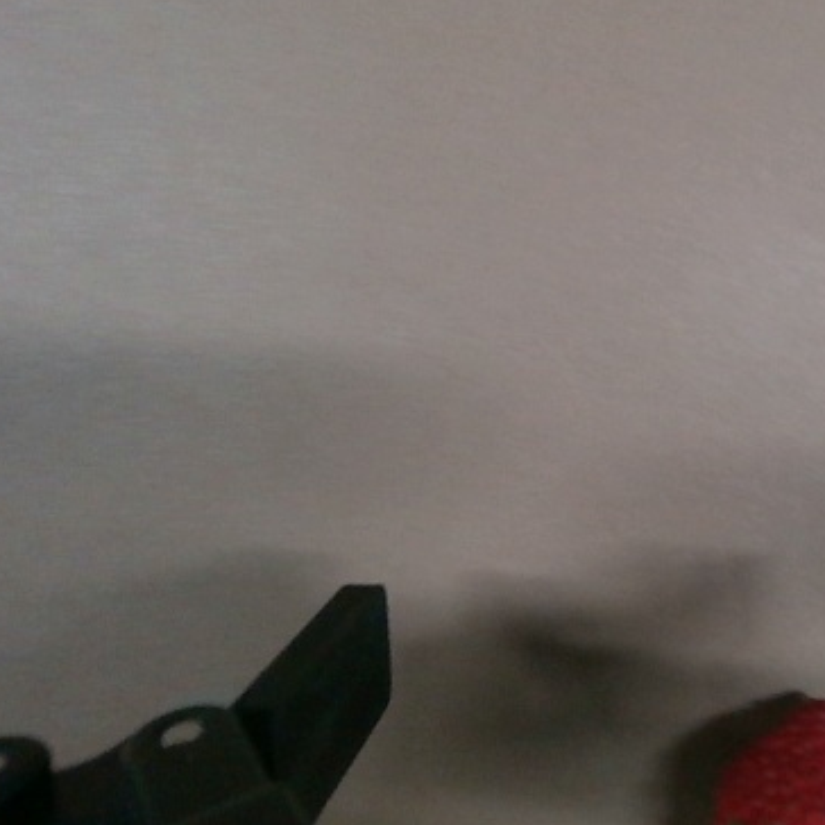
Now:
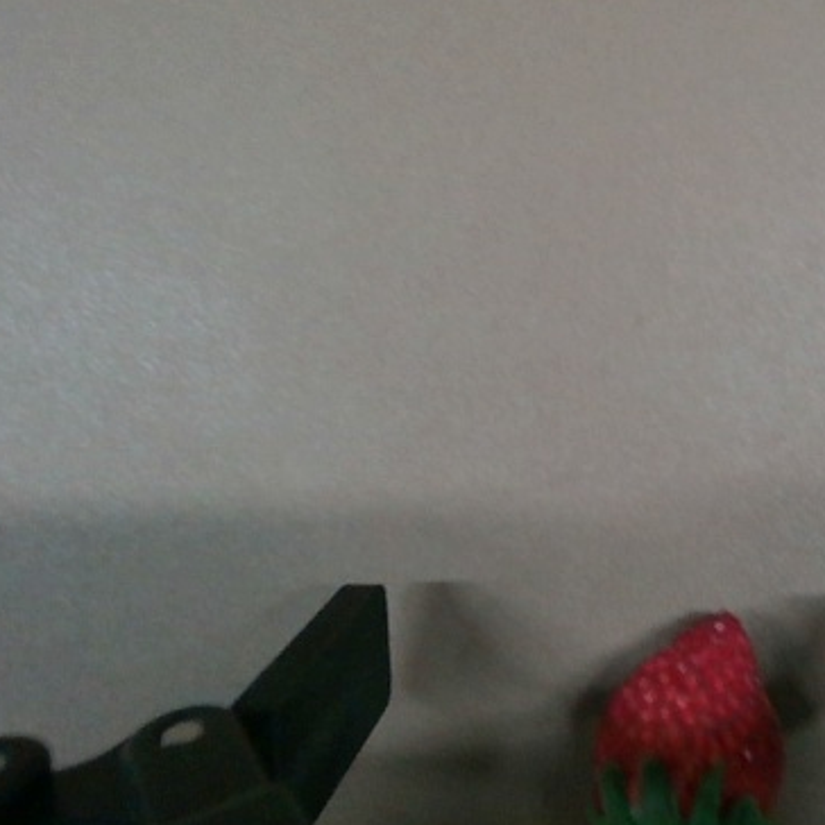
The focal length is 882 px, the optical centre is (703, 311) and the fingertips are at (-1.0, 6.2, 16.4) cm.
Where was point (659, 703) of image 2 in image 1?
[780, 781]
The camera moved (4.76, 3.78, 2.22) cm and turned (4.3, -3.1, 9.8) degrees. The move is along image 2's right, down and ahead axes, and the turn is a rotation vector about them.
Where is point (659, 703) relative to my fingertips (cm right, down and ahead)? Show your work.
Match in image 1: (780, 781)
Lens distortion: small
With the camera's turn undone = (780, 781) rotated by (-4.3, 3.1, -9.8) degrees = (922, 848)
Parallax in x = 922 − 659 = 263 px
Pixels from centre = 922 − 703 = 219 px
Depth = (focal length × move right − pixels from centre × move ahead) ÷ parallax = (882 × 4.76 − 219 × 2.22) ÷ 263 = (4198.32 − 486.18) ÷ 263 = 3712.14 ÷ 263 = 14.1 cm
Right of the camera = (x − centre x) × depth ÷ focal length = (659 − 703) × 14.1 ÷ 882 = -0.7 cm
Down from the camera = (y − centre y) × depth ÷ focal length = (703 − 311) × 14.1 ÷ 882 = 6.3 cm
From the fingertips = (right, down, depth) − fingertips = (-0.7, 6.3, 14.1) − (-1.0, 6.2, 16.4) = (0.3, 0.1, -2.3) cm
Between the fingers? yes
